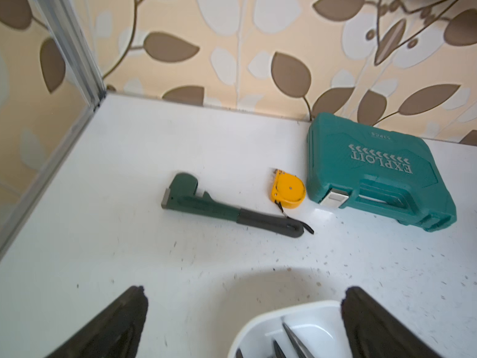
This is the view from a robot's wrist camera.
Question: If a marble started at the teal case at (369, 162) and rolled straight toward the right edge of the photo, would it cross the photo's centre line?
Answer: No

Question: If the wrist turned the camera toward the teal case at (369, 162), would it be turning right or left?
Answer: Right

